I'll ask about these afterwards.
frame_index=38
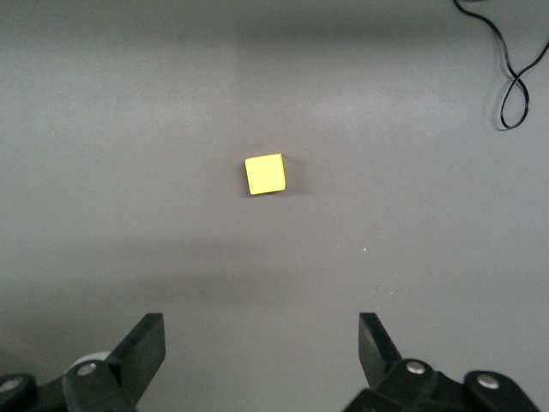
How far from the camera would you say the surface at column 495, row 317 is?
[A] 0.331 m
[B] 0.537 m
[B]
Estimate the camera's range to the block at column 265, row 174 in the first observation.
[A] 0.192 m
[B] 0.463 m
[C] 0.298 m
[B]
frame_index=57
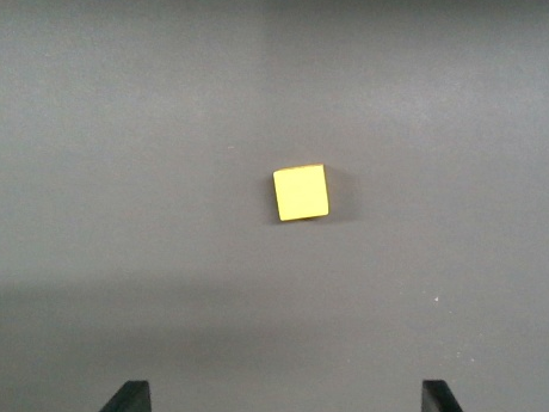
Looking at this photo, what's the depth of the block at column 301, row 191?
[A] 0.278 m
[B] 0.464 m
[B]
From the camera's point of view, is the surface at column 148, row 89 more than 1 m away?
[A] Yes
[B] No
[B]
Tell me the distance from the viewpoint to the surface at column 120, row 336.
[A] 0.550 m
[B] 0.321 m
[A]
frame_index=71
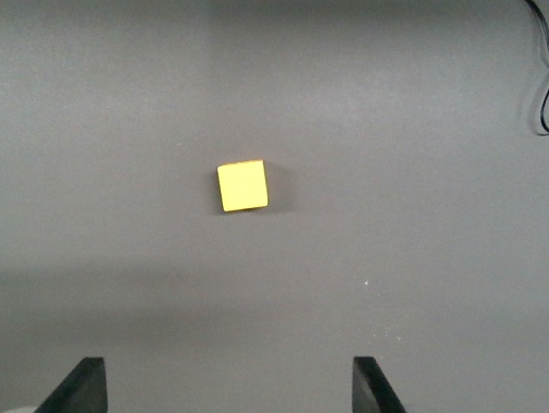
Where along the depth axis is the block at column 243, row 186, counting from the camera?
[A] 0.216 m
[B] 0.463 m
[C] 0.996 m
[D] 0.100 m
[B]
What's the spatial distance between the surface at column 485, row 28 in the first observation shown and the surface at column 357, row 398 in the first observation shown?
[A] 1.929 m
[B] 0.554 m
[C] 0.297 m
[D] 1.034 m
[B]
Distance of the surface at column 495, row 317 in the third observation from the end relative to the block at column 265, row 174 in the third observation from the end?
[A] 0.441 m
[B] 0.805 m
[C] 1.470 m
[A]
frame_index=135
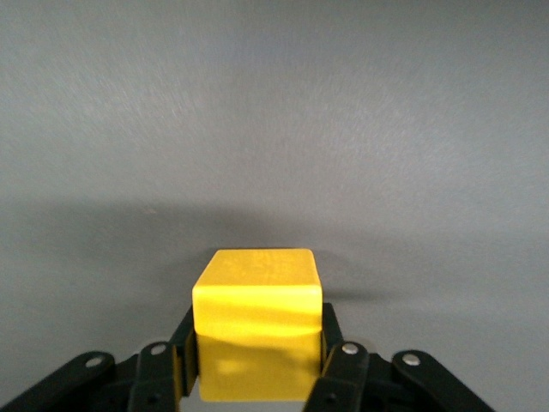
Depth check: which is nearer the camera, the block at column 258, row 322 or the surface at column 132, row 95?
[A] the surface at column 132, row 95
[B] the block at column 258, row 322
[B]
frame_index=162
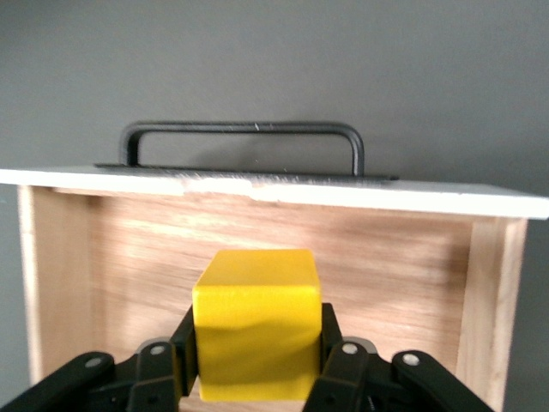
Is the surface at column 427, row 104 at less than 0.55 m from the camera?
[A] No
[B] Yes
[B]
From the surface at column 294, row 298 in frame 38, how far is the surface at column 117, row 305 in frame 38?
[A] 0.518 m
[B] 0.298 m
[B]
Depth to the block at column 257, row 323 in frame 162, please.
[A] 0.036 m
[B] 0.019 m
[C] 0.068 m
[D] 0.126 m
[D]
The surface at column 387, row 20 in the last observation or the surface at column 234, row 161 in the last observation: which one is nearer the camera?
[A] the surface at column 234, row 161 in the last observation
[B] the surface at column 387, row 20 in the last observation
[B]
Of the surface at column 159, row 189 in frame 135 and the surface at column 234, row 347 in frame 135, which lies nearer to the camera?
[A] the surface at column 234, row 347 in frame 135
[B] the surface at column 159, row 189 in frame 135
[A]
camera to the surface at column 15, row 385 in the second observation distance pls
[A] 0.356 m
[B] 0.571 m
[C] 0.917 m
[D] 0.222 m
[B]
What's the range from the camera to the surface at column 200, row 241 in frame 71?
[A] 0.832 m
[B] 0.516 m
[B]
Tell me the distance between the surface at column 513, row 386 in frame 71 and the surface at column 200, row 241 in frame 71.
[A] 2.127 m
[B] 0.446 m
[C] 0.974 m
[B]
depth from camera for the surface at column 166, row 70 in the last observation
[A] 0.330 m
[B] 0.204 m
[A]
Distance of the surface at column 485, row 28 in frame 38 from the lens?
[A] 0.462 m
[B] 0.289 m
[A]
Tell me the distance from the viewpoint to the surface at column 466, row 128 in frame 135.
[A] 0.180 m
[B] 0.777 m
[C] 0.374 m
[A]
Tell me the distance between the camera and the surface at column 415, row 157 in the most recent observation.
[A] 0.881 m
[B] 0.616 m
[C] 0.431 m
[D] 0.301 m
[D]
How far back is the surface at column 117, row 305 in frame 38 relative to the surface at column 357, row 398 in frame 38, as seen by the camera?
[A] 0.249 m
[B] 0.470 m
[B]
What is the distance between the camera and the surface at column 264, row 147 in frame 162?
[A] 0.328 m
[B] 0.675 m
[A]
